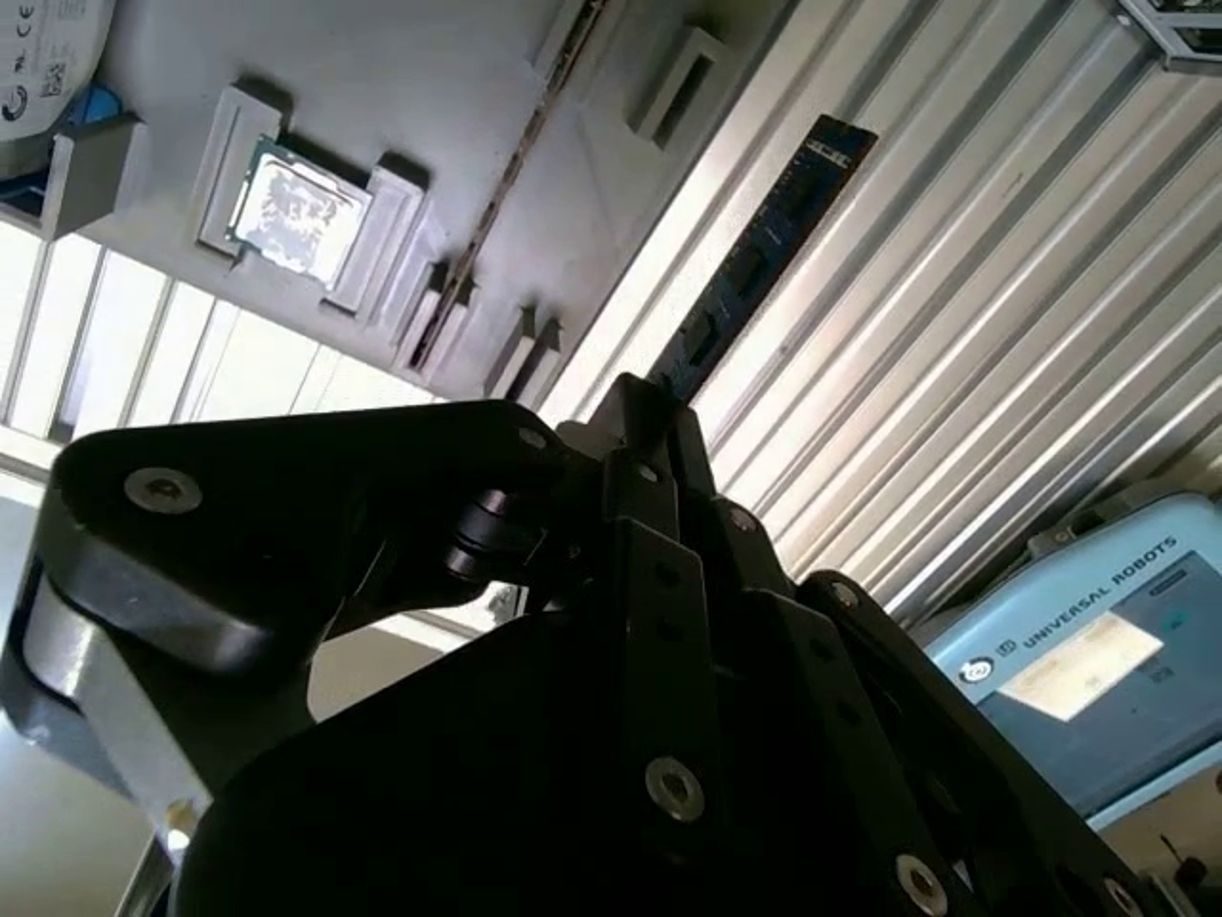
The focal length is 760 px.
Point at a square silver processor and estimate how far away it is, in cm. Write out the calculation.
Position in the image: (298, 214)
Edges: (274, 261), (318, 168)
Apparent size = √((318 − 274)² + (261 − 168)²) = 103 px
Actual size ≈ 3.5 cm
Depth = focal length × actual size / apparent size = 760 × 3.5 / 103 = 25.8 cm
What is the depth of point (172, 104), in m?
0.234
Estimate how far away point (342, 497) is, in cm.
8.3
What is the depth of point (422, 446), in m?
0.097
